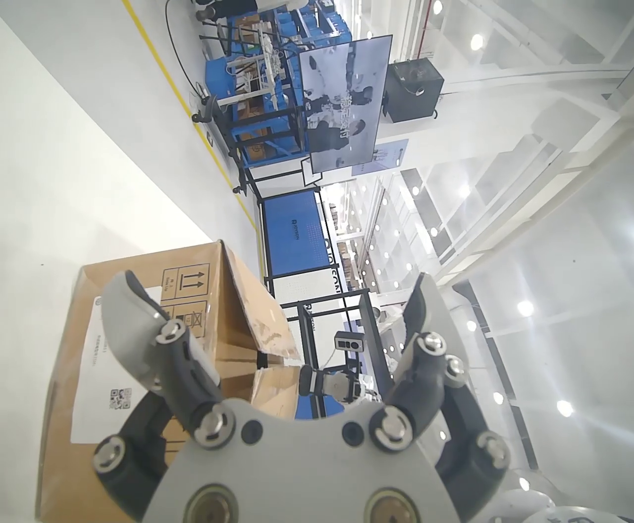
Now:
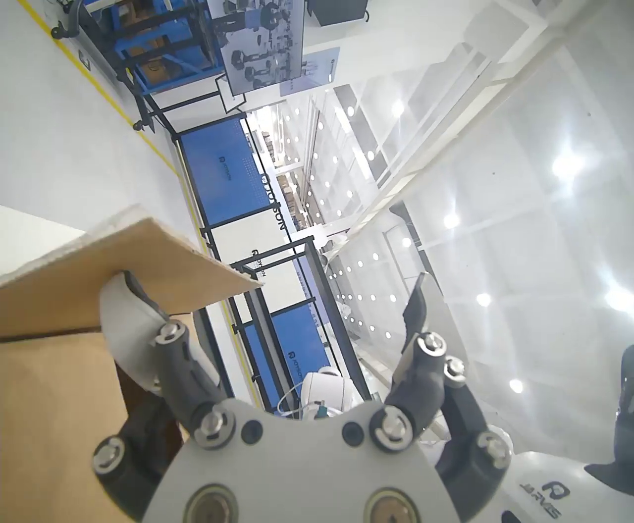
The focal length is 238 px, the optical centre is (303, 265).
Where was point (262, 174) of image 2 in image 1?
[326, 238]
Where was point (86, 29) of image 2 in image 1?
[215, 118]
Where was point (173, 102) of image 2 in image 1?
[264, 175]
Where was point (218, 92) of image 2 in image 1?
[301, 170]
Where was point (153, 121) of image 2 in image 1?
[247, 187]
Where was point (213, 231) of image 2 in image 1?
[274, 280]
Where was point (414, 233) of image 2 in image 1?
[481, 316]
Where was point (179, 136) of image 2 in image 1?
[263, 201]
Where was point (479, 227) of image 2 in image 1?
[558, 317]
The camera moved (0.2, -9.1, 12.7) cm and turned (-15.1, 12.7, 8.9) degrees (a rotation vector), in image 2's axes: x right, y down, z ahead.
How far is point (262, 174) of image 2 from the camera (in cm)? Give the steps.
Same point in image 1: (326, 238)
Lens distortion: small
Without the rotation = (326, 238) rotated by (15.1, -12.7, -8.9) degrees = (263, 171)
Disparity in y = 171 - 174 = -3 px, too small to triangulate
Estimated depth ≈ 333.6 cm
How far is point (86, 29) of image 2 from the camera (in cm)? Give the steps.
Same point in image 1: (215, 118)
Lens distortion: too large to triangulate
Estimated depth ≈ 150.9 cm
